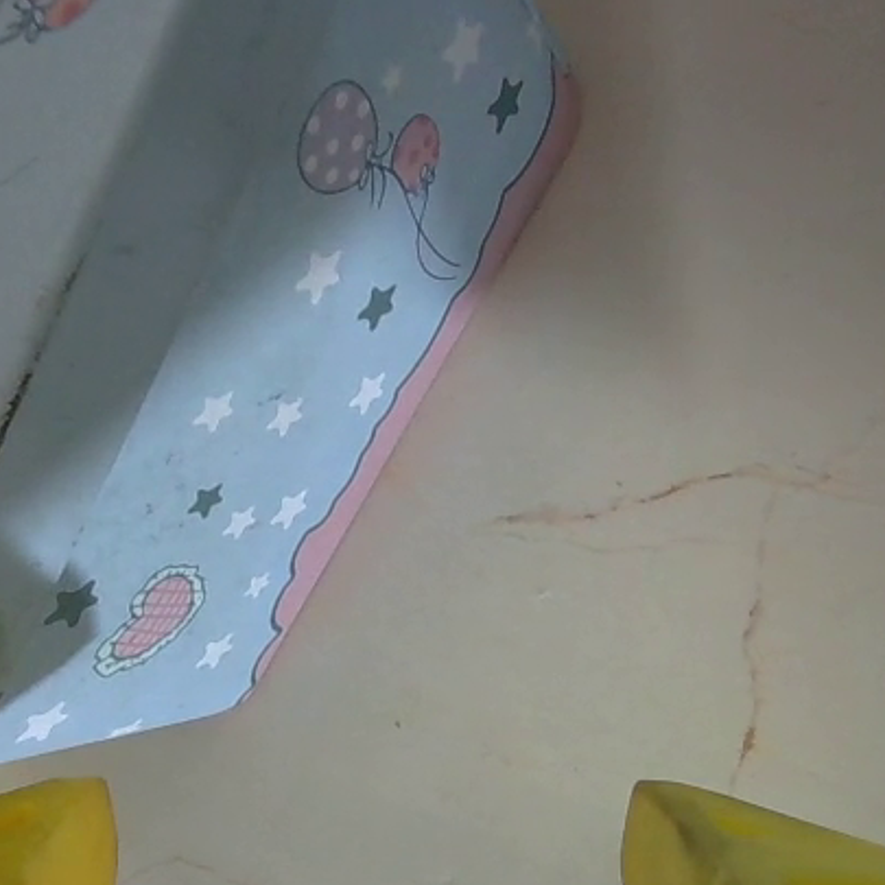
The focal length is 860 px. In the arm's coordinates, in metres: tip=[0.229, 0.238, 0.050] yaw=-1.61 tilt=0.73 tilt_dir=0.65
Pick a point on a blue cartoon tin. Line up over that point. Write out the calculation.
Blue cartoon tin: at (256, 385)
Going straight down, the gripper lands at: (499, 758)
Error right in the image ≈ -0.013 m
Error up in the image ≈ 0.049 m
Image right, in the arm's axes = (cos(yaw), sin(yaw)) = (cos(-1.61), sin(-1.61)) = (-0.039, -0.999)
Image up, in the arm's axes = (-sin(yaw), cos(yaw)) = (0.999, -0.039)
Move = error right × image right + error up × image up = -0.013 × (-0.039, -0.999) + 0.049 × (0.999, -0.039) = (0.049, 0.011) m
Goal = tip + move = (0.229, 0.238) + (0.049, 0.011) = (0.278, 0.249) m
Distance to move = √(0.049² + 0.011²) = 0.050 m
Already lined up (within 0.02 m)? 0.050 ≥ 0.02, so no
